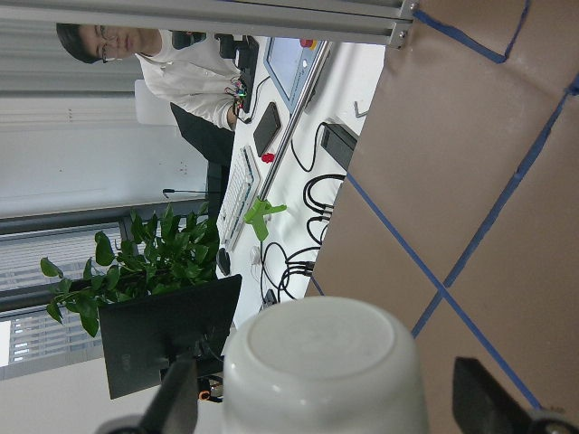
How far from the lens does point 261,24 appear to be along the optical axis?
1.345ft

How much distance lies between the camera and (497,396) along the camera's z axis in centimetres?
11.7

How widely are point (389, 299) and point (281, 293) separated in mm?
545

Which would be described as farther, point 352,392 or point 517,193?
point 517,193

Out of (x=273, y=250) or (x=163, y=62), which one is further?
(x=163, y=62)

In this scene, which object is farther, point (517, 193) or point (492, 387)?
point (517, 193)

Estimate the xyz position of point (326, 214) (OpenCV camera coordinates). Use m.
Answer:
(0.060, 0.001, 0.798)

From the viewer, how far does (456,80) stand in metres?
0.441

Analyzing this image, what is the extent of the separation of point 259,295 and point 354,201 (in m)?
0.716

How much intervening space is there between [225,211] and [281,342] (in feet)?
4.307

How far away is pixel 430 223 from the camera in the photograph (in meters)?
0.502

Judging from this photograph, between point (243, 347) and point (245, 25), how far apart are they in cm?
36.7

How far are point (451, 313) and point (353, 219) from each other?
212 mm

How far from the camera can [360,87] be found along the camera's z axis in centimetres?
70.4

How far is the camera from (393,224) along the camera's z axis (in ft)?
1.841

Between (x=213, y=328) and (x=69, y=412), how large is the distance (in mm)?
1625

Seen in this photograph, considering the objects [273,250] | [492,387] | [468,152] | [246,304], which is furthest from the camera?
[246,304]

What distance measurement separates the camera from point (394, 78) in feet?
1.714

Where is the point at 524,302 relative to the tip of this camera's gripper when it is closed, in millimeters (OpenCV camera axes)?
(210, 25, 242)

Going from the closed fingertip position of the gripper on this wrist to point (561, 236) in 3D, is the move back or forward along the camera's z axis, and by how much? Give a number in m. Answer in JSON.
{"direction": "forward", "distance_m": 0.203}

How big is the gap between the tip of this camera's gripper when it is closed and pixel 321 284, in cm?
61.0

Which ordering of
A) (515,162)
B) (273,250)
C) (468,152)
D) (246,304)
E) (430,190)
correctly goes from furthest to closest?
(246,304) → (273,250) → (430,190) → (468,152) → (515,162)

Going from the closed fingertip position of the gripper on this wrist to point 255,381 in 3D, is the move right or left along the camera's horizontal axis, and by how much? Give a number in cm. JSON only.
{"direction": "left", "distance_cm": 2.1}

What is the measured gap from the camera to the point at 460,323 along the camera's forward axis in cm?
47.6

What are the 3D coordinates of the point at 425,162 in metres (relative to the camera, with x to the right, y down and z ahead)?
(0.155, -0.062, 0.495)

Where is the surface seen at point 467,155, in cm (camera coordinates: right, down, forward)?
(18.2, -6.2, 44.0)

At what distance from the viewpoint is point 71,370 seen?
231.7 centimetres
